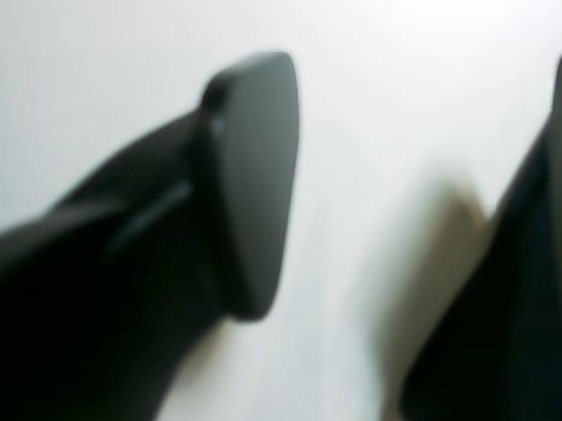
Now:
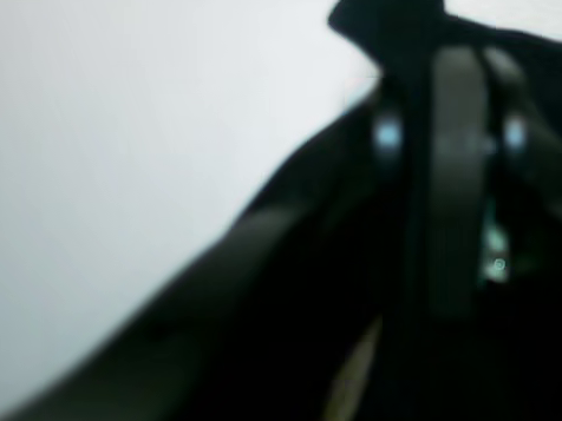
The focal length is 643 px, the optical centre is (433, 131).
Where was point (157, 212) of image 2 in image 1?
out of view
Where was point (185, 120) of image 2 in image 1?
out of view
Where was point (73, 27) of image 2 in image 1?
out of view
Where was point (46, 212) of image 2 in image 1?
out of view
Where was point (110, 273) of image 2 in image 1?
out of view
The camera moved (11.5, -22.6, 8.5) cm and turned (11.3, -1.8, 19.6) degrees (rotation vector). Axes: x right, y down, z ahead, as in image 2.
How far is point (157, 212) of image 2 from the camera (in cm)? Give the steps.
Match in image 1: out of view, so can't triangulate
Depth ~ 15.4 cm
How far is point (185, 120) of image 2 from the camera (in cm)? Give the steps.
Match in image 1: out of view, so can't triangulate
Depth ~ 15.7 cm
